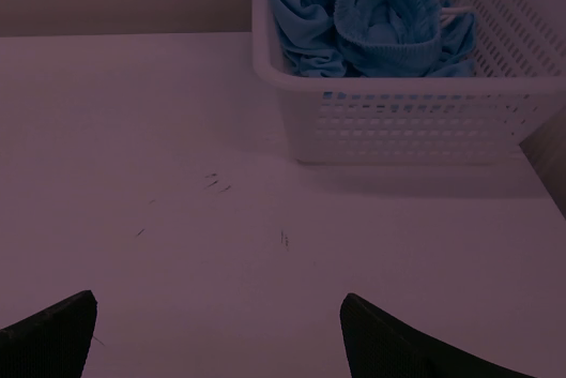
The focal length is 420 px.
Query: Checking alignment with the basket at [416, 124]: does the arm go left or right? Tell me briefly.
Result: It's right for the basket at [416, 124].
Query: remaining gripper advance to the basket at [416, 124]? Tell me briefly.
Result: 20.6 cm from the fingertips.
